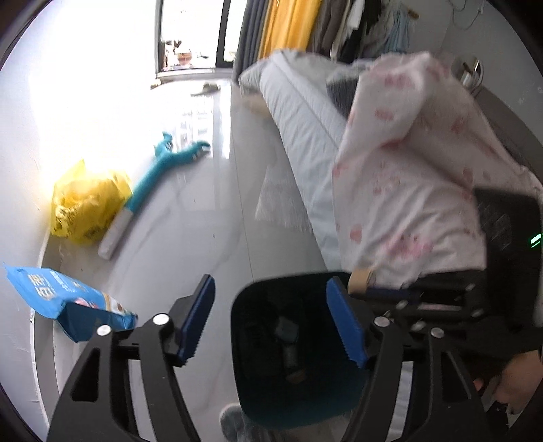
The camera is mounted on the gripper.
pixel (245, 143) further than 180 cm from cam
Return a boolean.
Answer: False
Between pixel (303, 252) and pixel (265, 160), what's the distance in cm? Use a full sentence.
Answer: Between pixel (303, 252) and pixel (265, 160), the distance is 45.6 cm.
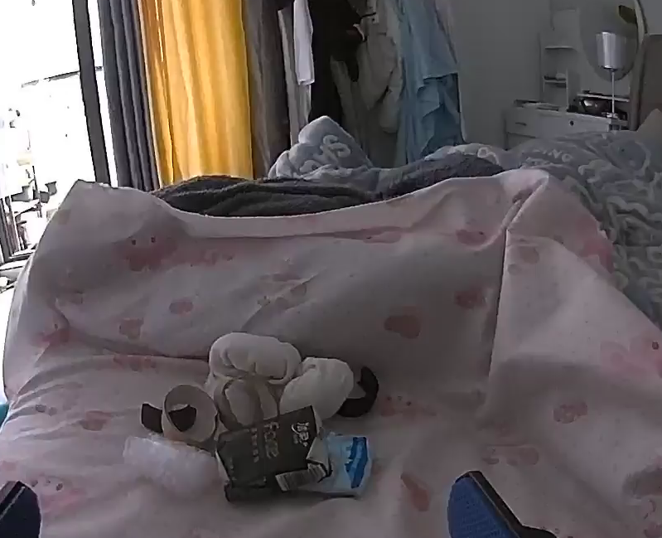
pixel (314, 143) further than 50 cm from cam
Return a boolean.
Answer: True
Between pixel (210, 111) and pixel (596, 148), what's the distance in cm? Use a full sentence.
Answer: Between pixel (210, 111) and pixel (596, 148), the distance is 153.3 cm.
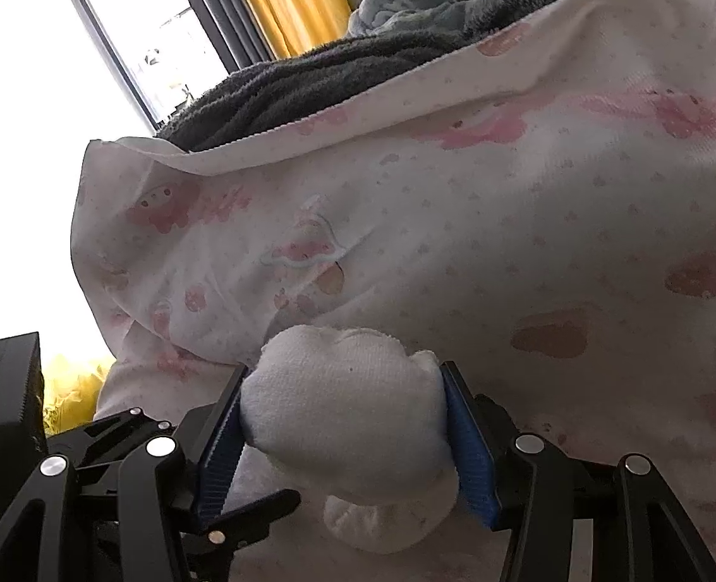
pixel (490, 146) further than 17 cm from cam
Return a boolean.
Answer: False
Between pixel (526, 312) and pixel (490, 146), what's the distance in cm? Use a full sentence.
Answer: Between pixel (526, 312) and pixel (490, 146), the distance is 6.4 cm.
